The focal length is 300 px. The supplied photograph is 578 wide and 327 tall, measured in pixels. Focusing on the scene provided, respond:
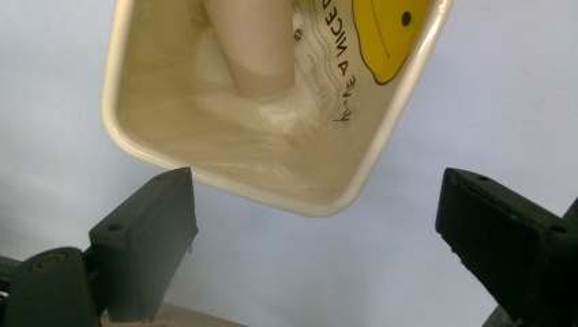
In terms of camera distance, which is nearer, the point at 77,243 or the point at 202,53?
the point at 202,53

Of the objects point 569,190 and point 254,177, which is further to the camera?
point 569,190

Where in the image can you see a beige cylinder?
[254, 48]

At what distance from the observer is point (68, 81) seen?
294 millimetres

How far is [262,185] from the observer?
7.51 inches

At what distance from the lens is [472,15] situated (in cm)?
28.0

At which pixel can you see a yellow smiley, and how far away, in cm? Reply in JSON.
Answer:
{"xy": [385, 27], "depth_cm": 19.2}

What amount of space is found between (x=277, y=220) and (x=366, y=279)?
141 millimetres

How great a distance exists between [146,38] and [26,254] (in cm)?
34.6

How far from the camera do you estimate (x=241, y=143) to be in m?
0.258

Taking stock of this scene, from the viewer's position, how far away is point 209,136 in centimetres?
24.2

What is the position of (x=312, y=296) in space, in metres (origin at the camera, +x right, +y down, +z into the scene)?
(0.031, 0.172, 0.382)

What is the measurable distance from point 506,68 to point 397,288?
281 millimetres

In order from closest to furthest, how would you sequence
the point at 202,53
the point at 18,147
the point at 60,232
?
the point at 202,53 < the point at 18,147 < the point at 60,232

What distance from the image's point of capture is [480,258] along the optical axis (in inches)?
3.14

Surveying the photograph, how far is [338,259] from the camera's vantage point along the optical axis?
36.5cm

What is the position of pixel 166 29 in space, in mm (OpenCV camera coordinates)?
(-84, -93, 204)

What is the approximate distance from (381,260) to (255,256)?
0.508ft

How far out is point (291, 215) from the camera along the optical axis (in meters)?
0.345
